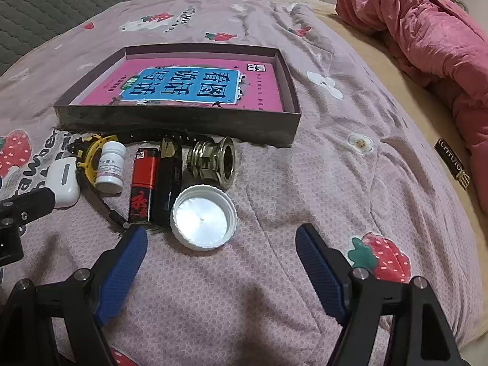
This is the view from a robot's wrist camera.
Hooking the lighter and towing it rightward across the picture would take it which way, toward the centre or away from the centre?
toward the centre

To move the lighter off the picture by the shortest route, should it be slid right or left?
left

